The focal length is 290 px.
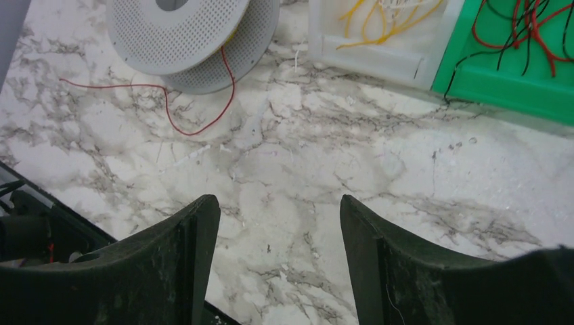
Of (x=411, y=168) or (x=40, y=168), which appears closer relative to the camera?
(x=411, y=168)

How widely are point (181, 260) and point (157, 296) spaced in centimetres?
1.8

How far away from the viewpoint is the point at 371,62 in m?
0.268

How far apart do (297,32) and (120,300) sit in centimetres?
33.0

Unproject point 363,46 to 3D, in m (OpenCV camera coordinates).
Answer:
(0.067, -0.106, 0.262)

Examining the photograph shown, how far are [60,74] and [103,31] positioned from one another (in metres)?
0.108

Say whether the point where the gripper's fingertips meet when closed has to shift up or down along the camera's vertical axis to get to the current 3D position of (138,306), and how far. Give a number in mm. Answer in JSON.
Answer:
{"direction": "down", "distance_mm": 17}

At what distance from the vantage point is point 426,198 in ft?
0.906

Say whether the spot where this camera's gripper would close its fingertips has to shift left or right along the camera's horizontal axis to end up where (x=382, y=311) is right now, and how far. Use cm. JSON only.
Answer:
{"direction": "right", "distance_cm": 3.2}

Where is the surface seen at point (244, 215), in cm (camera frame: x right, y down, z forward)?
(-5.1, 5.9, 34.0)

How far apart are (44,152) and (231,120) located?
0.350m

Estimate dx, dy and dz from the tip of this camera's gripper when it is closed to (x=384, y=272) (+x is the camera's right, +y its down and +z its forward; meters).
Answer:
(0.032, 0.011, -0.067)

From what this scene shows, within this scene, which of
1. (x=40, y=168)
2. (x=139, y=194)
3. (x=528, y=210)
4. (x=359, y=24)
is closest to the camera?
(x=528, y=210)

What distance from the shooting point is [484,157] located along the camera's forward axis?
263 mm

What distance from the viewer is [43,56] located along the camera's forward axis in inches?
19.40

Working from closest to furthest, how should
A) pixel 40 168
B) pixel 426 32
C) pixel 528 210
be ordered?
pixel 528 210
pixel 426 32
pixel 40 168

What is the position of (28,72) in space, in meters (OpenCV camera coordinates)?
(-0.452, -0.160, 0.504)

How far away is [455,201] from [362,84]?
0.475ft

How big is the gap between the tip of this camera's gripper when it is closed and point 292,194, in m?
0.174

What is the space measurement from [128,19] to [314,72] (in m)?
0.223

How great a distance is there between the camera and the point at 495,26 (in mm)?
261

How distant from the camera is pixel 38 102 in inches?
19.23

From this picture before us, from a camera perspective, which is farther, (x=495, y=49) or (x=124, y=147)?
(x=124, y=147)

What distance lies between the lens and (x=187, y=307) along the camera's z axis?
0.107 meters

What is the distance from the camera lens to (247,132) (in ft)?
1.140

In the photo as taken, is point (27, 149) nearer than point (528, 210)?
No

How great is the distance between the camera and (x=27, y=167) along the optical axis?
48.3 centimetres
